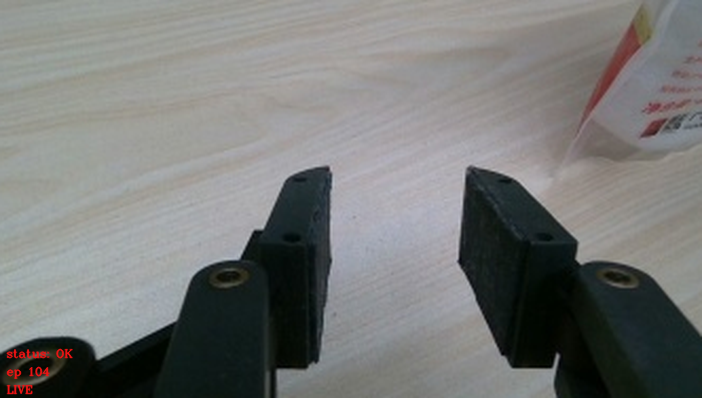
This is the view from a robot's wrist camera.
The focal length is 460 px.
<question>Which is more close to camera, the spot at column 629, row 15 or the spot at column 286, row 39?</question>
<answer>The spot at column 286, row 39.</answer>
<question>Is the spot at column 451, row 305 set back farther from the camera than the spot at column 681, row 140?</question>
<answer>No.</answer>
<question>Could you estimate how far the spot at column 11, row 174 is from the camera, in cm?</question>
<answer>16.4 cm.</answer>
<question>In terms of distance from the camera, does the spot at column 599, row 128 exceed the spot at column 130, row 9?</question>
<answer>No.</answer>
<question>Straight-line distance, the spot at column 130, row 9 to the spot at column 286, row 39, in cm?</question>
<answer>7.5 cm.</answer>
